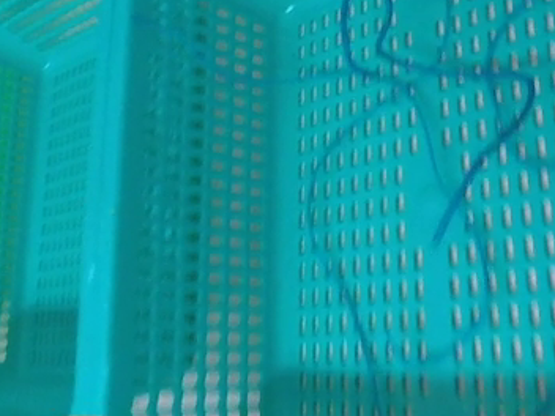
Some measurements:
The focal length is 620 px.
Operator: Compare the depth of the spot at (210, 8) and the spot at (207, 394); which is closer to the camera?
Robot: the spot at (207, 394)
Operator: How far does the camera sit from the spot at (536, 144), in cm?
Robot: 28.1 centimeters
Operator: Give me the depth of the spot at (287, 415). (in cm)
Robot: 33.4 centimeters
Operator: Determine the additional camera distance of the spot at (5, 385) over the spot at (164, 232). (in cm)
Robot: 15.1 centimeters
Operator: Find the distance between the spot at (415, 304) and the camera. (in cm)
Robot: 30.4 centimeters
